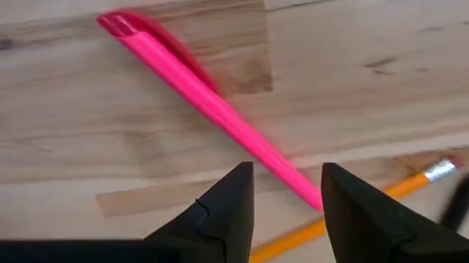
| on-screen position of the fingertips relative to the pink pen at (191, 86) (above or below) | below |
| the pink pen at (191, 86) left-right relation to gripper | left |
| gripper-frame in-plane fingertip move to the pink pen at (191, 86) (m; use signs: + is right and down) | -0.040, -0.024 |
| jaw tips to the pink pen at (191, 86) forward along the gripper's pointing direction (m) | 0.036 |
